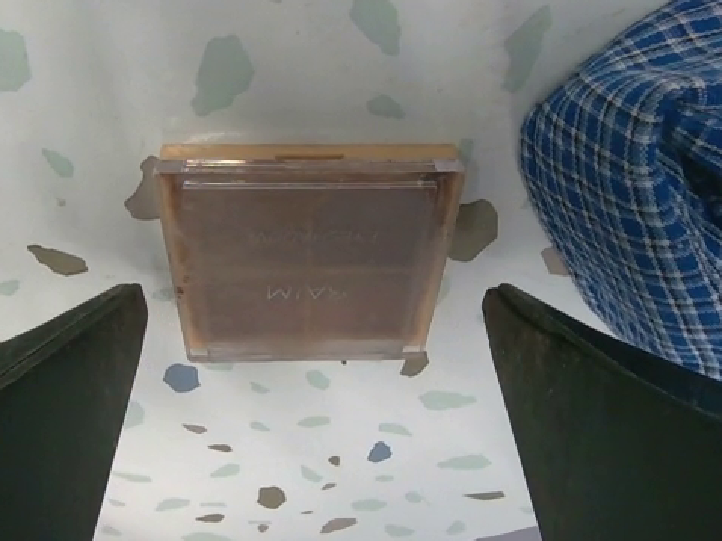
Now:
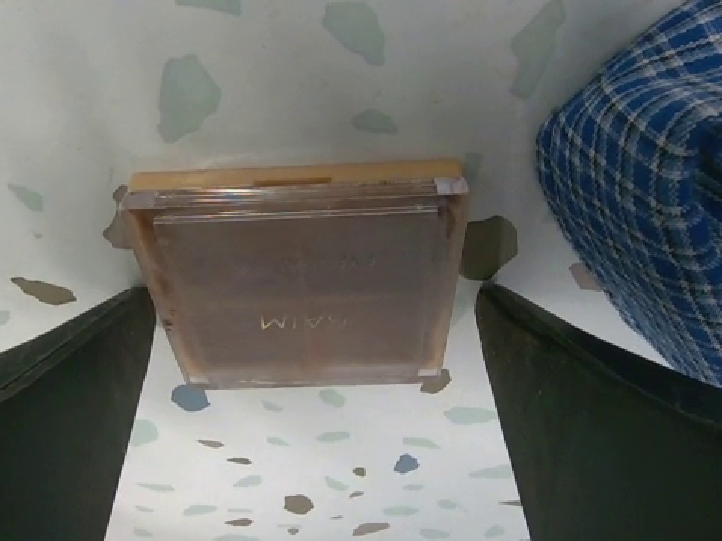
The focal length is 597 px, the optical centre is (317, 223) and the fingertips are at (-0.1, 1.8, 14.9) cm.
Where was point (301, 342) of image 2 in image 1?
[301, 313]
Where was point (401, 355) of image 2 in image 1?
[389, 330]
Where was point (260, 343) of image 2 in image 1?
[264, 314]
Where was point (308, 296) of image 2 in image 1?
[313, 267]
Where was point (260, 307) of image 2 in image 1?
[268, 276]
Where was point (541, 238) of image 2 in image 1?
[519, 223]
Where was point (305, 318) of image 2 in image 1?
[309, 288]
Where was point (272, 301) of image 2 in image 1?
[280, 270]
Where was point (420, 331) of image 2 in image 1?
[409, 306]
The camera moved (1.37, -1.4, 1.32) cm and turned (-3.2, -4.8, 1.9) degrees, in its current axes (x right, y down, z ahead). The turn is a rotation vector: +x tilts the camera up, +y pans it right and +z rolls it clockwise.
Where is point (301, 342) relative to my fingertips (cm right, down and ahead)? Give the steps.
Match in image 1: (301, 313)
Lens distortion: small
Corrected for the turn = (301, 313) rotated by (3.2, 4.8, -1.9) degrees = (353, 279)
Disparity in y = 279 - 342 = -63 px
Pixels from centre = 279 - 223 = 56 px
Depth = (focal length * move down - pixels from centre * move ahead) / disparity = (597 * (-1.4) - 56 * 1.32) / (-63) = (-835.8 - 73.92) / (-63) = -909.72 / (-63) = 14.4 cm
Right of the camera = (x - centre x) * depth / focal length = (301 - 317) * 14.4 / 597 = -0.4 cm
Down from the camera = (y - centre y) * depth / focal length = (342 - 223) * 14.4 / 597 = 2.9 cm
From the fingertips = (right, down, depth) - fingertips = (-0.4, 2.9, 14.4) - (-0.1, 1.8, 14.9) = (-0.3, 1.1, -0.5) cm
If I closed now, would that point be between the fingertips? yes
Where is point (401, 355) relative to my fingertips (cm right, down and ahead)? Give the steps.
Match in image 1: (389, 330)
Lens distortion: small
Corrected for the turn = (389, 330) rotated by (3.2, 4.8, -1.9) degrees = (443, 294)
Disparity in y = 294 - 355 = -61 px
Pixels from centre = 294 - 223 = 71 px
Depth = (focal length * move down - pixels from centre * move ahead) / disparity = (597 * (-1.4) - 71 * 1.32) / (-61) = (-835.8 - 93.72) / (-61) = -929.52 / (-61) = 15.2 cm
Right of the camera = (x - centre x) * depth / focal length = (401 - 317) * 15.2 / 597 = 2.1 cm
Down from the camera = (y - centre y) * depth / focal length = (355 - 223) * 15.2 / 597 = 3.4 cm
From the fingertips = (right, down, depth) - fingertips = (2.1, 3.4, 15.2) - (-0.1, 1.8, 14.9) = (2.2, 1.6, 0.3) cm
If I closed now, would that point be between the fingertips? maybe
